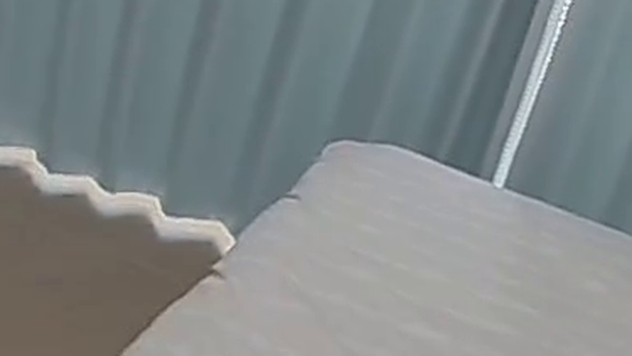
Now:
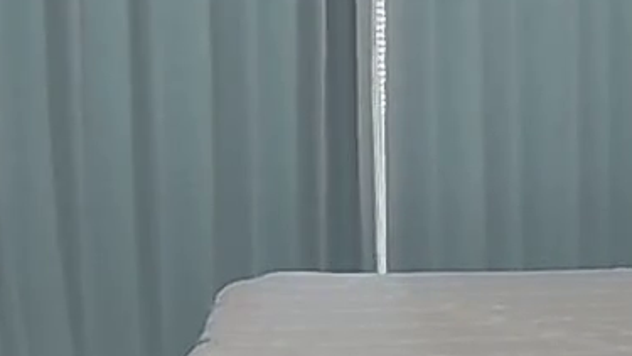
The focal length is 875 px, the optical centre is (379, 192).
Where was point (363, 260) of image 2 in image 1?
[483, 167]
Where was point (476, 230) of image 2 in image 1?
[608, 177]
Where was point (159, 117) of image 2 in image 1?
out of view
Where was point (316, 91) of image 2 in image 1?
out of view
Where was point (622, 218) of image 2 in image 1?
out of view
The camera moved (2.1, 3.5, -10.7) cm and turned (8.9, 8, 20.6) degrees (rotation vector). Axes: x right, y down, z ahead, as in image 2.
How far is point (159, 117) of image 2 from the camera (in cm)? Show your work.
Match in image 1: out of view, so can't triangulate
Depth ≈ 189.1 cm
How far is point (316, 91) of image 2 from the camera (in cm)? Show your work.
Match in image 1: out of view, so can't triangulate
Depth ≈ 189.6 cm
